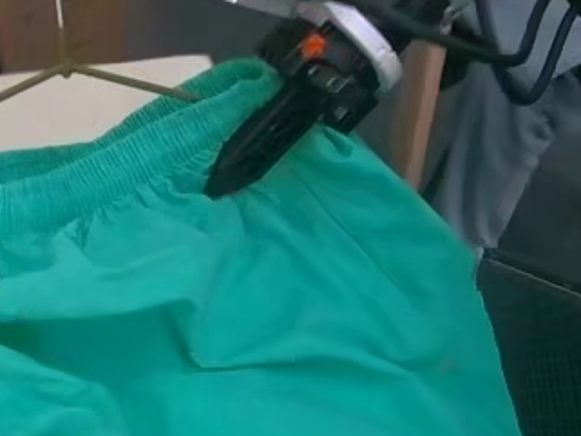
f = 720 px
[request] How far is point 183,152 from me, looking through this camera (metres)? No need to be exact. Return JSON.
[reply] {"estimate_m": 0.34}
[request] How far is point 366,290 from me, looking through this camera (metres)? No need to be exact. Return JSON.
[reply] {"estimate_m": 0.34}
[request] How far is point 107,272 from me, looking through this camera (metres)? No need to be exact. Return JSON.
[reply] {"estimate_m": 0.30}
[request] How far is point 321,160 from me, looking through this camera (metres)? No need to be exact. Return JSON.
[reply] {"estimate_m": 0.35}
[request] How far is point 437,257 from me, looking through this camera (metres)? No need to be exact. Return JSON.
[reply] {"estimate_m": 0.34}
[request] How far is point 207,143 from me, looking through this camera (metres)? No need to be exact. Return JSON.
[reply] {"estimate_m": 0.34}
